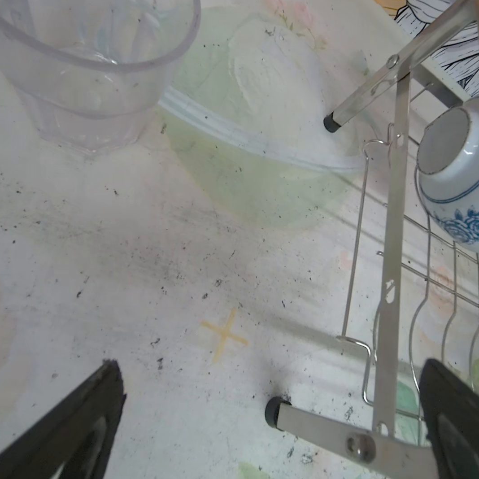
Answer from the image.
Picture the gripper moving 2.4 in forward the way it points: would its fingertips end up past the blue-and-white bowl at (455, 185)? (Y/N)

N

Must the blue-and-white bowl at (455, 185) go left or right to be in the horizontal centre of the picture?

left

